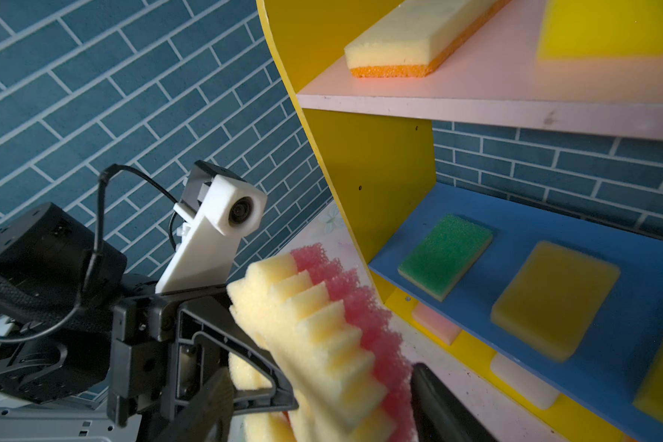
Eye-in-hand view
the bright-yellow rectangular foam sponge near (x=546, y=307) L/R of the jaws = Right.
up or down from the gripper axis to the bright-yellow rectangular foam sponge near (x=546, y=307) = Down.
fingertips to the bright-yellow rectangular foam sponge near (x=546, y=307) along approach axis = 5.5 inches.
